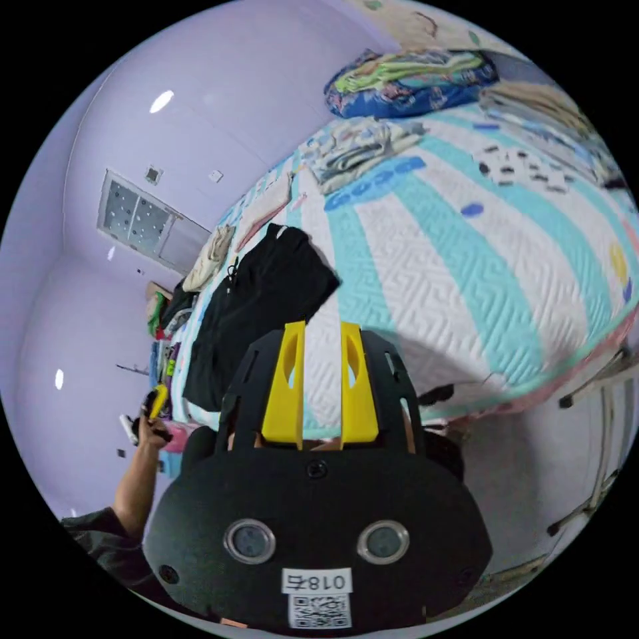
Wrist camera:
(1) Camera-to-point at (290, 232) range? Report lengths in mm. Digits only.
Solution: 431
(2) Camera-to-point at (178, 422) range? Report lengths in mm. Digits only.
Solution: 614
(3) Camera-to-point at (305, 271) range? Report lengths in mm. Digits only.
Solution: 334
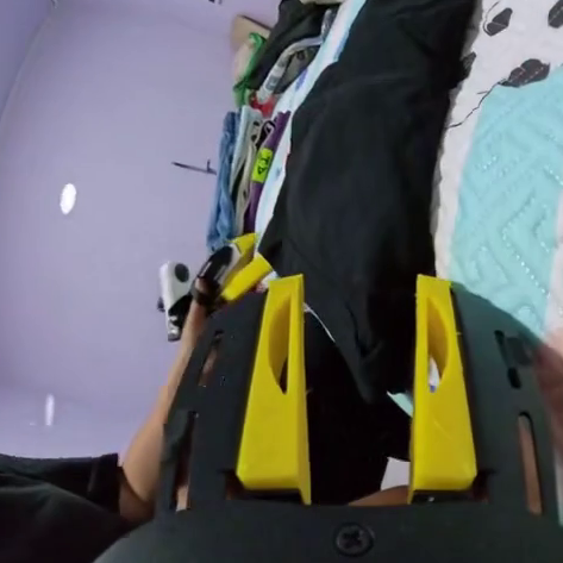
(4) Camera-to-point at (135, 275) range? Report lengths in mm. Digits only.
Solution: 2935
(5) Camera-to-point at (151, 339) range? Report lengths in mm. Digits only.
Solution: 3084
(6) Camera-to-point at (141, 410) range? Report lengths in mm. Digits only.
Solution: 3145
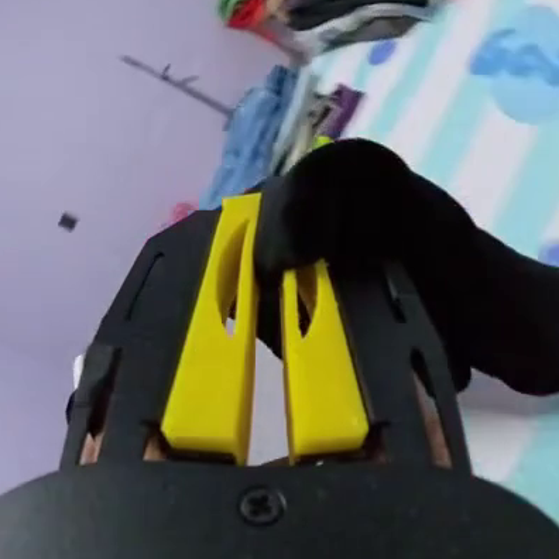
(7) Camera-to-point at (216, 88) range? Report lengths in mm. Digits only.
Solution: 2583
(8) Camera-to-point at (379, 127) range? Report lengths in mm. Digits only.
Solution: 579
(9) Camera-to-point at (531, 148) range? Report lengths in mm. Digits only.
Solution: 359
